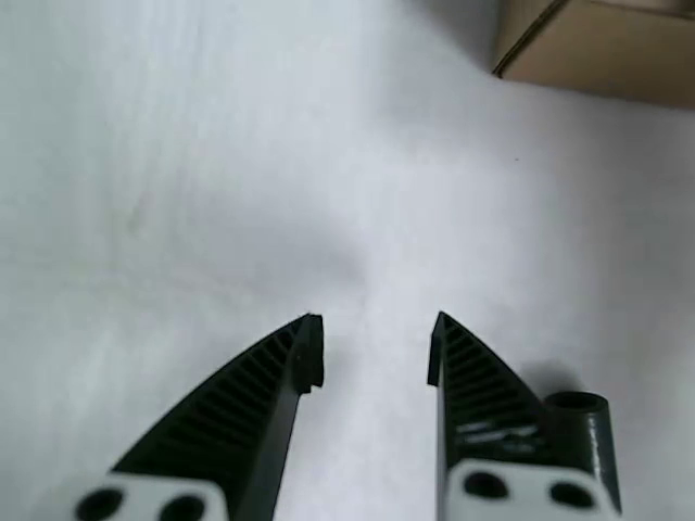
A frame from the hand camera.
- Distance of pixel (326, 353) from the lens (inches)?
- About 6.1 inches.
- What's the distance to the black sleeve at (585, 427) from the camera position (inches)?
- About 5.5 inches.
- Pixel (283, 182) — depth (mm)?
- About 155 millimetres.
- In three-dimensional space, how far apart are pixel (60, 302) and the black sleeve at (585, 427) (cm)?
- About 16.2 centimetres.
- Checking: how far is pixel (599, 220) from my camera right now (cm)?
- About 15.6 centimetres.
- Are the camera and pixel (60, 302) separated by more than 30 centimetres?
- No.
